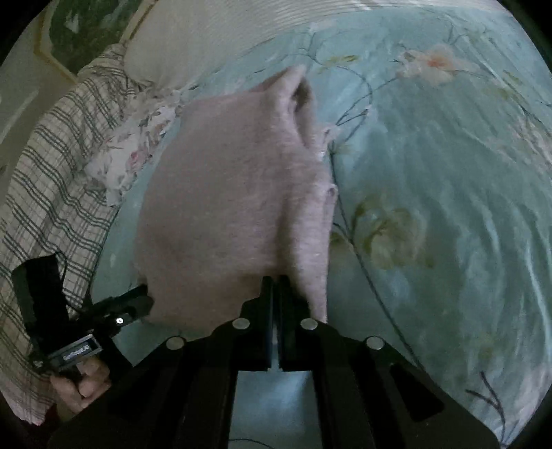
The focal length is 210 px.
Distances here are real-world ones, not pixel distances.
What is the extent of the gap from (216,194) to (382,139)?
0.131 meters

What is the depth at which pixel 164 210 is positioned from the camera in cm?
17.2

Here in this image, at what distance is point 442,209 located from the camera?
0.086 metres

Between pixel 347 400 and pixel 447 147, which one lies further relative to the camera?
pixel 447 147

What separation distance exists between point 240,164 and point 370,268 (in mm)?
101

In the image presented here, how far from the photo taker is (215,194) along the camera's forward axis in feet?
0.455

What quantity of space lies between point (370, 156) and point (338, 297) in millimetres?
103

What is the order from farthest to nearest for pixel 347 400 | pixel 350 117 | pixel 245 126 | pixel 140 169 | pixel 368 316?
pixel 140 169, pixel 350 117, pixel 245 126, pixel 368 316, pixel 347 400

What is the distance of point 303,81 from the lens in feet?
0.546

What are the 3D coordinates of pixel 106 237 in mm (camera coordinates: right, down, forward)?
(-478, 27, 467)

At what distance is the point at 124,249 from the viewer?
0.343m

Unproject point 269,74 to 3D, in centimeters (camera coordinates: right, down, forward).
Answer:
(-0.8, -27.3, 30.8)

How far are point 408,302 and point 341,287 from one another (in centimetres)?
4.0

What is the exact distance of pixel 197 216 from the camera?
143 mm

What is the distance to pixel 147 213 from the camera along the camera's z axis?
184mm

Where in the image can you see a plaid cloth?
(51, 165)

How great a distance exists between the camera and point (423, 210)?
0.312 ft

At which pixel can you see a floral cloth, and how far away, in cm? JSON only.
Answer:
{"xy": [127, 155], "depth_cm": 50.4}

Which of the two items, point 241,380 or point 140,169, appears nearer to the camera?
point 241,380
